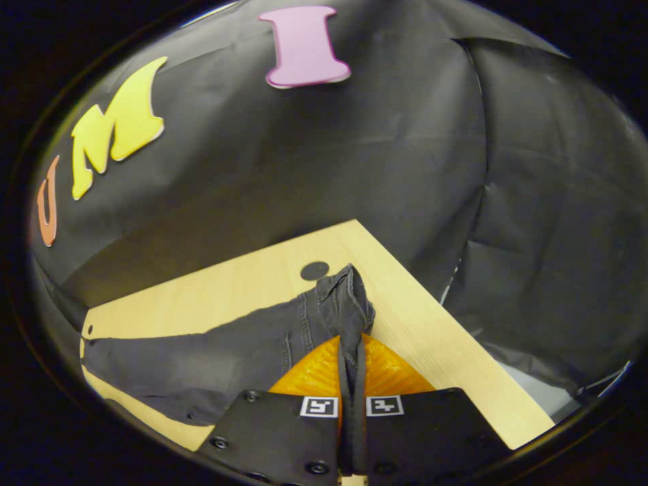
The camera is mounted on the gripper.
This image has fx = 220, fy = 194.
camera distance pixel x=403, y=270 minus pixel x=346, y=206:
-17.4cm.
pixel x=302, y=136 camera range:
37.1cm.
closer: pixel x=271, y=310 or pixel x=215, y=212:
Pixel x=271, y=310.
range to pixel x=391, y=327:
24.0cm.
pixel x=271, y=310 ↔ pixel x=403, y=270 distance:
22.3cm.
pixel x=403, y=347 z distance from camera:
21.0cm.
